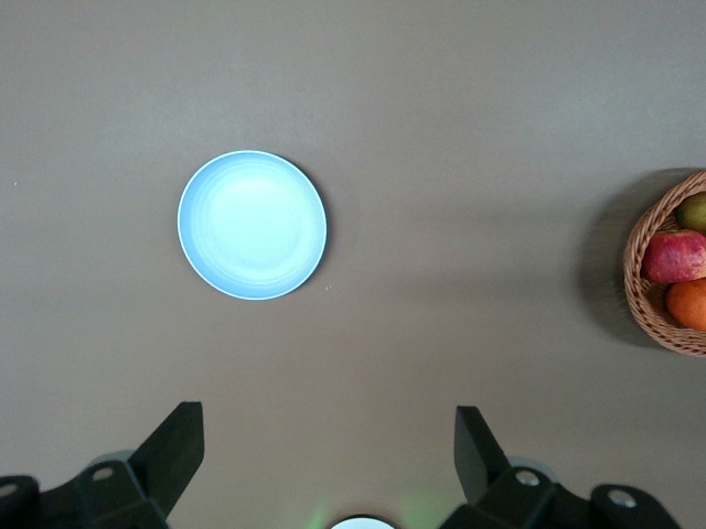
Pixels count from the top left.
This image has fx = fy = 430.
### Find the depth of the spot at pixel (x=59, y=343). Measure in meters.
0.639

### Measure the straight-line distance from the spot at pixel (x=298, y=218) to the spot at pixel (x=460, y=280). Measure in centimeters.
23.8

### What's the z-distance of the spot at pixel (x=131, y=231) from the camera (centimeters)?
59.4

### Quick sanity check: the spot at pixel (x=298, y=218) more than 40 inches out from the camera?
No.

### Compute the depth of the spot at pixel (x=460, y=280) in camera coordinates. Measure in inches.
23.4

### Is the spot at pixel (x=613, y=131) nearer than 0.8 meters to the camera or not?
Yes.

